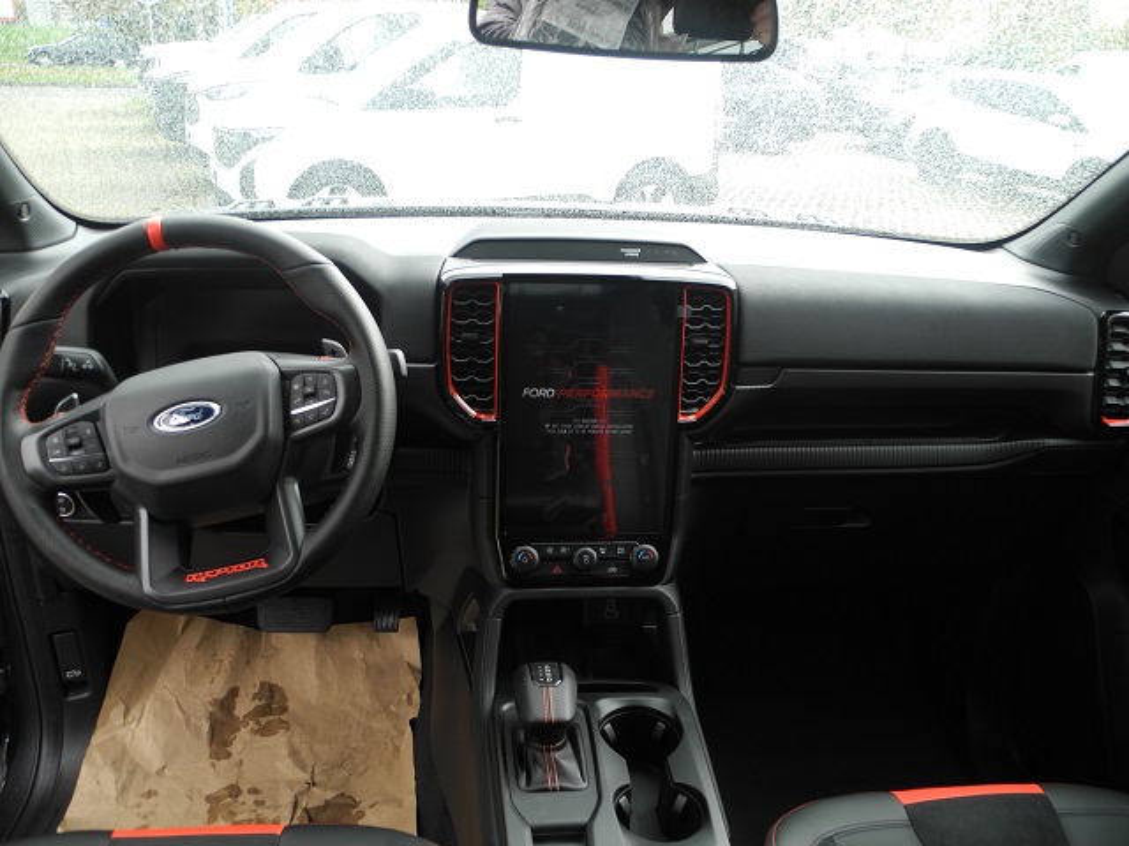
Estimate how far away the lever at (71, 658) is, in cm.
116.2
